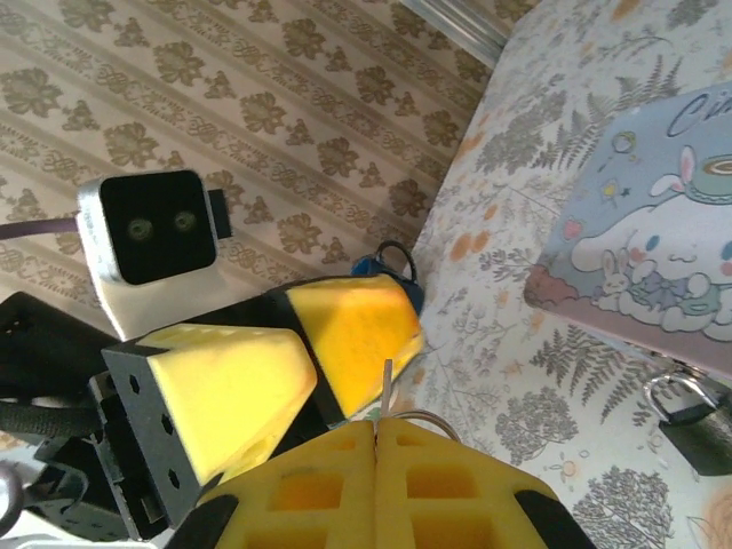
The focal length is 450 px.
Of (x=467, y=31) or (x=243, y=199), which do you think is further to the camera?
(x=467, y=31)

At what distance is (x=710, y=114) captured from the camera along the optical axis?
0.202 metres

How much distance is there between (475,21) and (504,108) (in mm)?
265

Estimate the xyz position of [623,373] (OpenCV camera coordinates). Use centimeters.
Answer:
(15.4, 6.0, 26.8)

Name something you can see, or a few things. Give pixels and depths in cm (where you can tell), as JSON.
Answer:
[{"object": "wire ring", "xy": [429, 418]}, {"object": "key", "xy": [386, 389]}, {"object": "padlock", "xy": [700, 426], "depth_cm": 19.2}]

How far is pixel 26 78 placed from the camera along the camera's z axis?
0.597 meters

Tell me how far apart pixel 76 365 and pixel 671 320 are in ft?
0.846

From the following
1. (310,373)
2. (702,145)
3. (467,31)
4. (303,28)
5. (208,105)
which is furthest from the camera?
(467,31)

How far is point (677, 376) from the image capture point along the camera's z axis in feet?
0.651

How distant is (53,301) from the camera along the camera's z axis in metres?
0.604

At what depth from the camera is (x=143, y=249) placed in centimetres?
16.7

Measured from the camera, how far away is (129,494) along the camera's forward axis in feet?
0.471

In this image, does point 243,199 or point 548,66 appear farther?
point 243,199

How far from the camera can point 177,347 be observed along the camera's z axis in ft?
0.378

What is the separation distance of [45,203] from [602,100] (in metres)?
0.690

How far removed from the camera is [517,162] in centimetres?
50.9

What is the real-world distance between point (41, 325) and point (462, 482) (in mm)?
213

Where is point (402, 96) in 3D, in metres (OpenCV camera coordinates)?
(0.056, -0.305, 0.765)
